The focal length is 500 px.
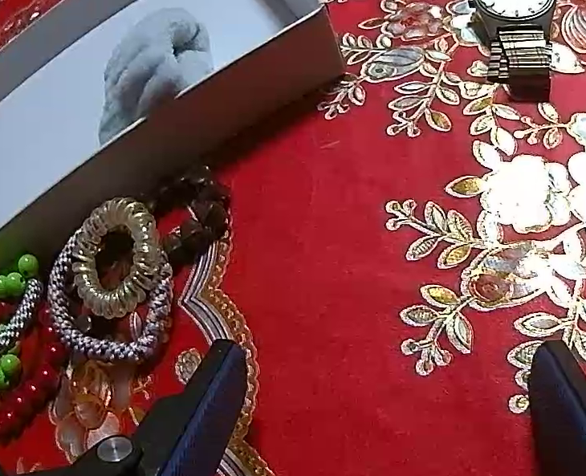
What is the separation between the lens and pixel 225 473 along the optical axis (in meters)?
0.13

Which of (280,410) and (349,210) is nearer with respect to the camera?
(280,410)

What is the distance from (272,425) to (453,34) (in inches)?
6.57

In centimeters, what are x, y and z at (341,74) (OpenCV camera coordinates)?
(1.9, -6.8, 19.8)

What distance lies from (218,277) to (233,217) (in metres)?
0.02

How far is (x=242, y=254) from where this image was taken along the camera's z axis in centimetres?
17.0

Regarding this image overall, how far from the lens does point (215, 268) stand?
171 millimetres

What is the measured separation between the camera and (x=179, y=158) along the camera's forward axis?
7.64 inches

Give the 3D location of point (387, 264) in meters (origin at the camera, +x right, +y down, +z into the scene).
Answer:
(0.028, 0.008, 0.147)

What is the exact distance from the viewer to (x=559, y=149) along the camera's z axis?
0.471 feet

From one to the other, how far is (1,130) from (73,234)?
0.610 ft

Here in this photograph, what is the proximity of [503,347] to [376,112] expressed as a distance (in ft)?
0.33

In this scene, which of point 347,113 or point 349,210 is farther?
point 347,113

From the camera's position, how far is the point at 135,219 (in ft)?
0.53

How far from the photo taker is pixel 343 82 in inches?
7.71

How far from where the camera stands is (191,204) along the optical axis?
0.19 m

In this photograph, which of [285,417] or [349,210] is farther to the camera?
[349,210]

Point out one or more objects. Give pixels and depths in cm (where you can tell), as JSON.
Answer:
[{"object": "grey fuzzy band", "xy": [152, 70]}, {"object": "white box", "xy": [120, 102], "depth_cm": 17.6}]
